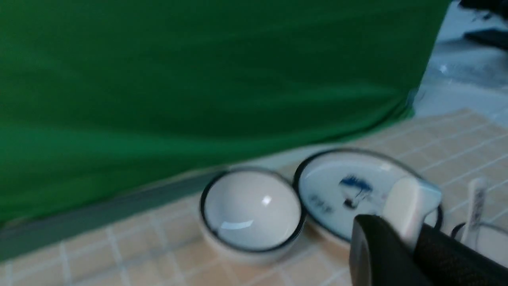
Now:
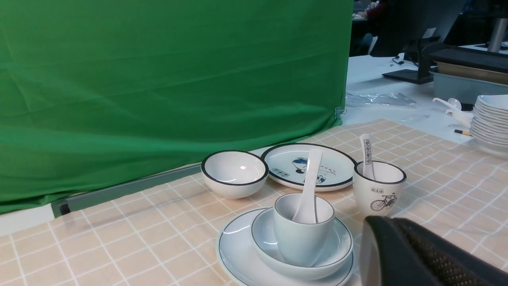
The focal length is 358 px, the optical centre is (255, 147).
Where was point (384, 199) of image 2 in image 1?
out of view
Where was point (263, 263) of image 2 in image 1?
out of view
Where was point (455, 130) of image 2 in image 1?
out of view
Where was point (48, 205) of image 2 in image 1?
out of view
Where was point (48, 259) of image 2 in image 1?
out of view
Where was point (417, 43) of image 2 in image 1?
out of view
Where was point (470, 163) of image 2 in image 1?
out of view
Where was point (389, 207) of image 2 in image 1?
out of view
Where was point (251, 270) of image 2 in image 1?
out of view
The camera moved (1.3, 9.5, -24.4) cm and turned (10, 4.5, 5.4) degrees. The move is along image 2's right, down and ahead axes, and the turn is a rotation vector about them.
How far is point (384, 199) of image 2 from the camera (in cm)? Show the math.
In image 1: out of view, so can't triangulate
Estimated depth: about 54.0 cm
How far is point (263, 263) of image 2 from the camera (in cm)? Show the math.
In image 1: out of view, so can't triangulate
Estimated depth: about 45.0 cm
